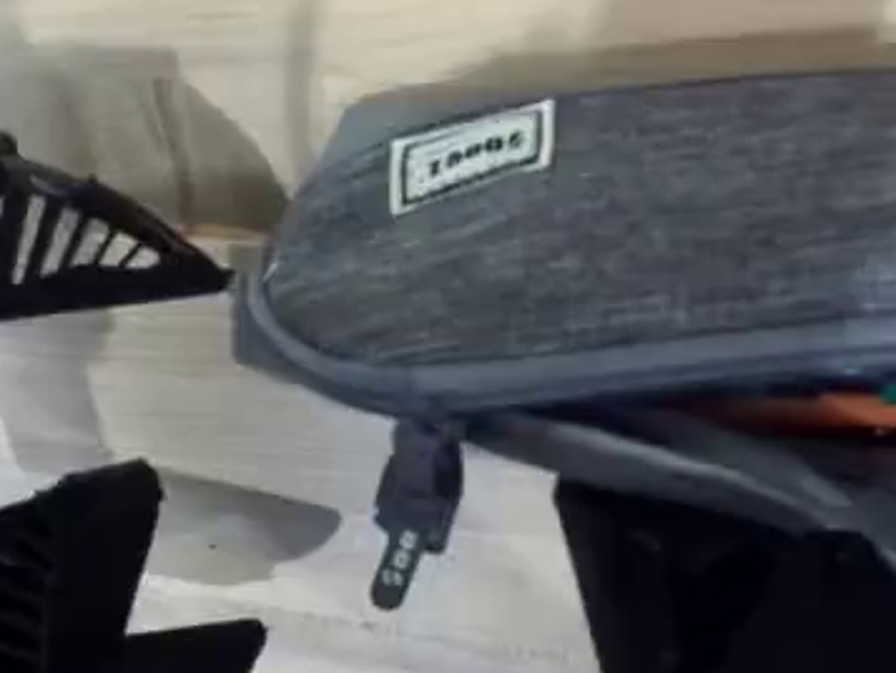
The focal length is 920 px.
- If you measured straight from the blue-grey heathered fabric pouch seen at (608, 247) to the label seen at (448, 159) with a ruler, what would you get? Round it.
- 5 cm
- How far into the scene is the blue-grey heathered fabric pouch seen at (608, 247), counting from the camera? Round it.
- 16 cm
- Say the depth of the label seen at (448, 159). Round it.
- 20 cm
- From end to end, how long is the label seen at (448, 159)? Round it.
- 4 cm
